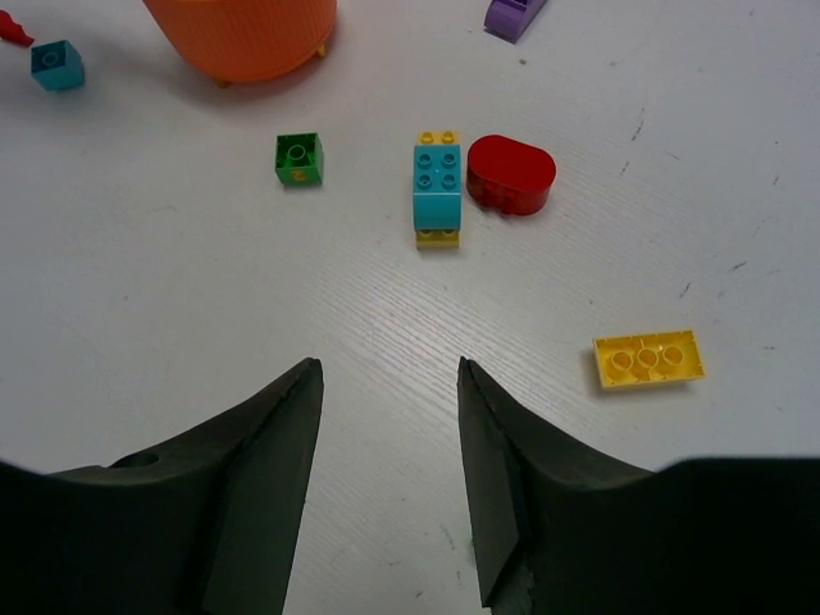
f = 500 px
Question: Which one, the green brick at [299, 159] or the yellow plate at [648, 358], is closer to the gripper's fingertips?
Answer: the yellow plate

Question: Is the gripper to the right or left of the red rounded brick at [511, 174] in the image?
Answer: left

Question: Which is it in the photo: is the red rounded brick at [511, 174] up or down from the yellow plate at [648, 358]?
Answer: up

